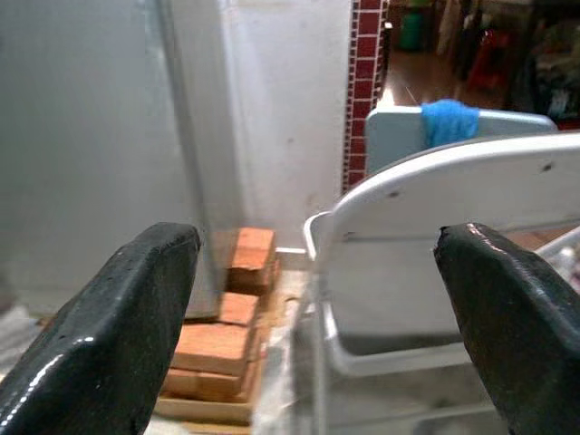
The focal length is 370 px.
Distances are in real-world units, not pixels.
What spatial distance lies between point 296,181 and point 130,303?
3.353 ft

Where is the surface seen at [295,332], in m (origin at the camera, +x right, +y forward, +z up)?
(0.020, 1.030, -0.333)

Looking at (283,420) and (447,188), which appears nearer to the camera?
(447,188)

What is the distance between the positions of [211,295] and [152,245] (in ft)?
2.539

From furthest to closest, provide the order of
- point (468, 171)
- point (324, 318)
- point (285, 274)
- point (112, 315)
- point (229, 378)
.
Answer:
point (285, 274) > point (229, 378) > point (324, 318) > point (468, 171) > point (112, 315)

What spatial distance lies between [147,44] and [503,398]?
607 millimetres

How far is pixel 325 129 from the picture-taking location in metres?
0.993

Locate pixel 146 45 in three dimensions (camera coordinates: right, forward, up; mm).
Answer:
(-211, 545, 249)

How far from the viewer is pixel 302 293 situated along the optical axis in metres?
1.152

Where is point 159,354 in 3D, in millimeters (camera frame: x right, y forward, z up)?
(-26, 74, -28)

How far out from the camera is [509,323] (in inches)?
2.77

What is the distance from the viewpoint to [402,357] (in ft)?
1.791

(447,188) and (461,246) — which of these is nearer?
(461,246)

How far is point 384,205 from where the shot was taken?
0.371 metres

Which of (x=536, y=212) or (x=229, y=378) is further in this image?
(x=229, y=378)

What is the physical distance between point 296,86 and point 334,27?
16.4 centimetres

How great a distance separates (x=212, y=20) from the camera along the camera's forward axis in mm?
816

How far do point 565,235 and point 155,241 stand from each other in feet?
2.104

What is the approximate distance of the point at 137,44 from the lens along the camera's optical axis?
0.543 metres

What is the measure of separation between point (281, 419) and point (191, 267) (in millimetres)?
874

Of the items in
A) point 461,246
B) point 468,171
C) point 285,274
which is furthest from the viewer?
point 285,274

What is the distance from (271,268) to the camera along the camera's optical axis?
1.095 m

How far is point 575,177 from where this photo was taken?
36.1 cm
